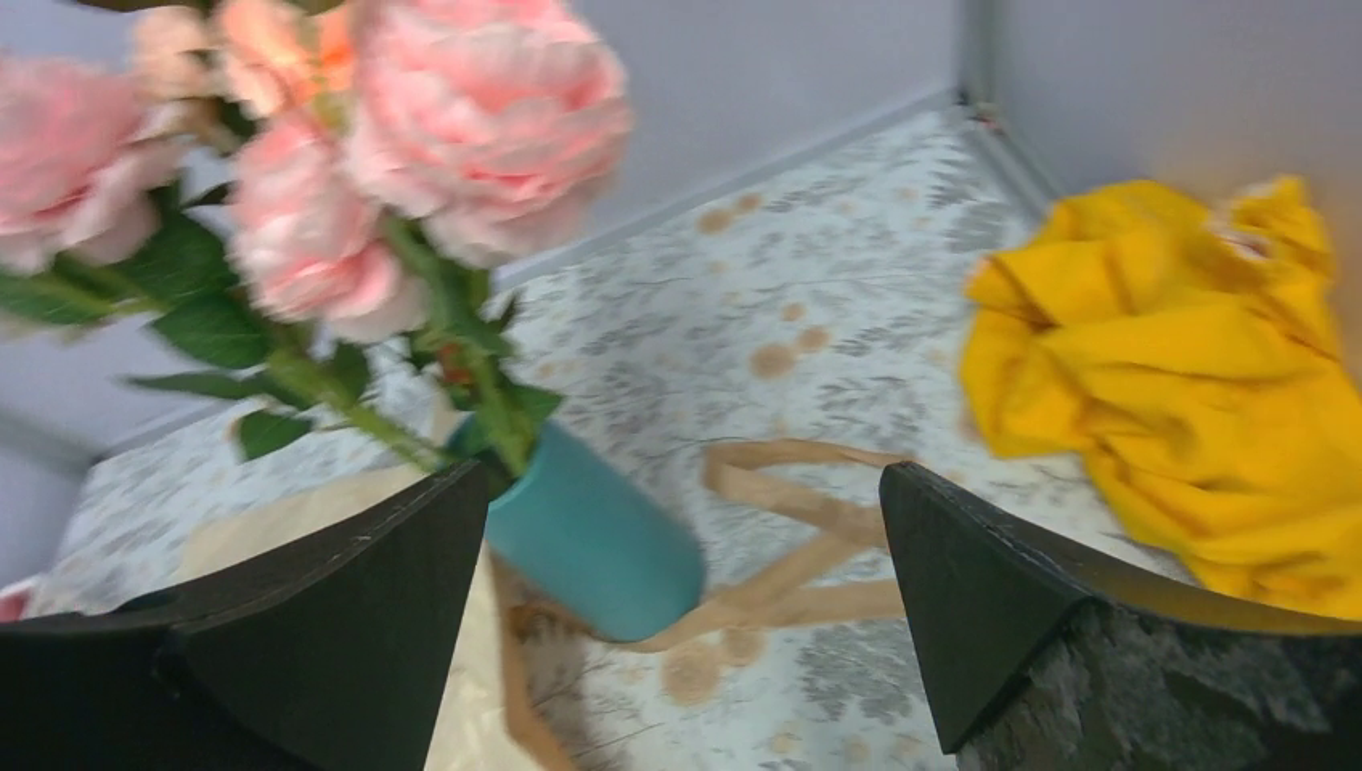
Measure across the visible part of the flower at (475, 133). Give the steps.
True size ≈ 6.9 cm
Opposite edges: (352, 133), (628, 133)
Size in the image = 628 − 352 = 276 px
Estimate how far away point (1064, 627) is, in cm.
7.8
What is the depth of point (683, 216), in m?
0.755
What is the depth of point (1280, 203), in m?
0.388
